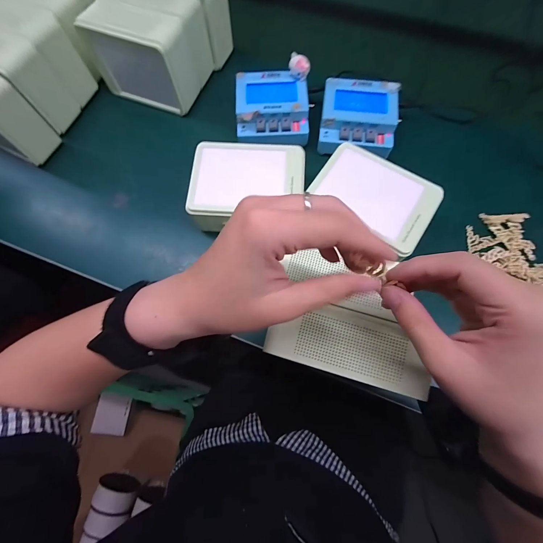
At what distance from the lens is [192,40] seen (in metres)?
0.391

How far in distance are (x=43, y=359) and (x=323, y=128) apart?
40.6 centimetres

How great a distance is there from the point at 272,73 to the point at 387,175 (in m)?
0.232

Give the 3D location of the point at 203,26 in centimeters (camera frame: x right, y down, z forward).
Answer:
(-10.0, -35.8, 40.0)

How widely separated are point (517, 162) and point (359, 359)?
0.379 metres

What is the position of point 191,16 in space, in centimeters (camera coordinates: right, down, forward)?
(-10.9, -34.8, 37.4)

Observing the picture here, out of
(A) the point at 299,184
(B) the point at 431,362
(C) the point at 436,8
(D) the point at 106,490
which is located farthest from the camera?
(D) the point at 106,490

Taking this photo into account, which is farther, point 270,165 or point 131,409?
point 131,409

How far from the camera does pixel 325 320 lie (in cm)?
23.3

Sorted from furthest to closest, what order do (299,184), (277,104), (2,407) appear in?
(277,104) → (299,184) → (2,407)

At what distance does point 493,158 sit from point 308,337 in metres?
0.386

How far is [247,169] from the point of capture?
13.80 inches

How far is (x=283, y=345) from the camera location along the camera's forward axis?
0.229 meters

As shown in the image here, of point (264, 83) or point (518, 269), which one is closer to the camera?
point (518, 269)

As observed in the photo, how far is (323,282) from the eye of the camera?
152 mm

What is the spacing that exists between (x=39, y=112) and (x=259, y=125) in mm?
309

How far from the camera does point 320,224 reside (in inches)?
5.30

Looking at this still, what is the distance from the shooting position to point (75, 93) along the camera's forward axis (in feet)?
1.390

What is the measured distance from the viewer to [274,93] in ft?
1.283

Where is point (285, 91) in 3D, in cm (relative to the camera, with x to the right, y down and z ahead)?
(2.0, -25.7, 39.1)

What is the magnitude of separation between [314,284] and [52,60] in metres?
0.498

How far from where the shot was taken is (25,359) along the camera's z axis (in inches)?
8.39

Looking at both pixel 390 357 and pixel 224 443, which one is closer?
pixel 390 357
